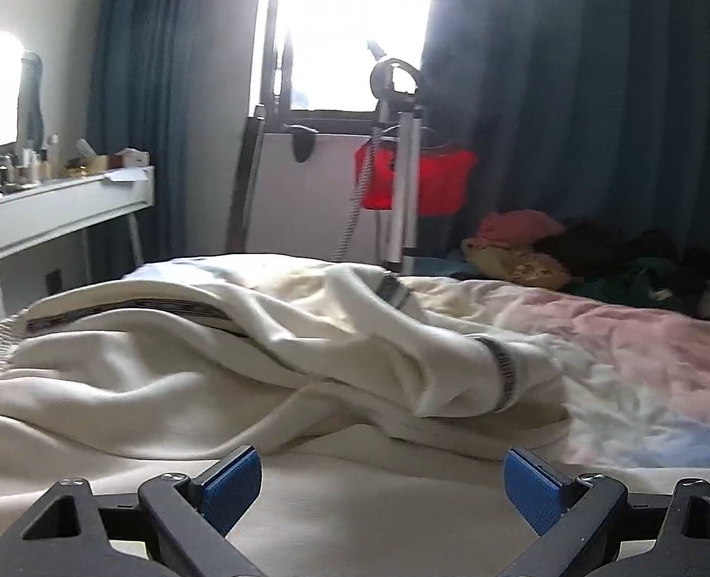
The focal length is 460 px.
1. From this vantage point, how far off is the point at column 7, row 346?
14.6 inches
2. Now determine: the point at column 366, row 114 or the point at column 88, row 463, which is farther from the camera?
The point at column 366, row 114
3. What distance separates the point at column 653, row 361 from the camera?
20.6 inches
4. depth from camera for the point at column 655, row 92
53.2 inches
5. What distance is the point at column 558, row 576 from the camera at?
2.2 inches
